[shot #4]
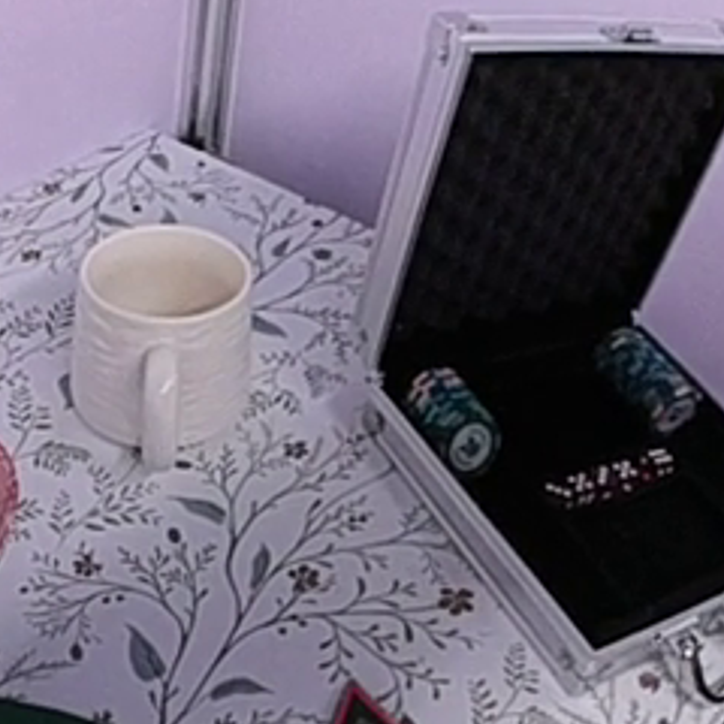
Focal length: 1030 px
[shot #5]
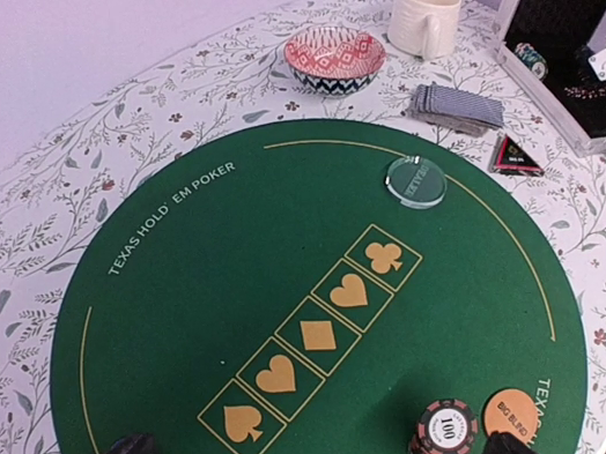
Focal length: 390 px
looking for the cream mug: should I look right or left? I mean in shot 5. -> right
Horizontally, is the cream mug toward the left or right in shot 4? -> left
